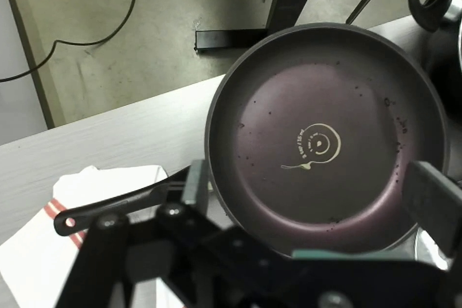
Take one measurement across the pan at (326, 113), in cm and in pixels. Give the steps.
True span ≈ 30.4 cm
Opposite edges: (204, 141), (446, 135)
Span in the image = √((446 − 204)² + (141 − 135)²) = 242 px
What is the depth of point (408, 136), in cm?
49.6
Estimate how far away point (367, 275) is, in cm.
9.1
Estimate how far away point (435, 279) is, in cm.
8.3
